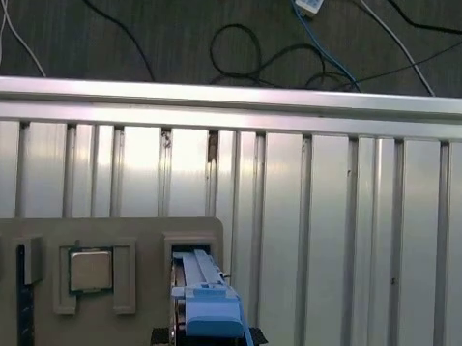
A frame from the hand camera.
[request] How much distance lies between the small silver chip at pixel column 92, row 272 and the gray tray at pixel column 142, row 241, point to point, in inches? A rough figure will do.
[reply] A straight line from the small silver chip at pixel column 92, row 272 to the gray tray at pixel column 142, row 241 would be 2 inches long.
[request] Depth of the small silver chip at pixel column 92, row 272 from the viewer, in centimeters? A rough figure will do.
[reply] From the viewpoint of this photo, the small silver chip at pixel column 92, row 272 is 30 centimeters away.
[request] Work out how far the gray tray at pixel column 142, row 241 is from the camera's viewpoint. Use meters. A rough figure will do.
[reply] From the lens, the gray tray at pixel column 142, row 241 is about 0.31 meters away.
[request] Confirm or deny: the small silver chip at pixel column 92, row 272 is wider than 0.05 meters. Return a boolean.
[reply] False
